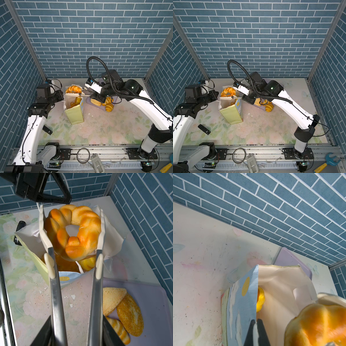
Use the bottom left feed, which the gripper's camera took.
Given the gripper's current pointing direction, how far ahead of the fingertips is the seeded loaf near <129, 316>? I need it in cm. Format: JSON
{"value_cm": 19.1}
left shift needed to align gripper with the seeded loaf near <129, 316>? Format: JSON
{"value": false}
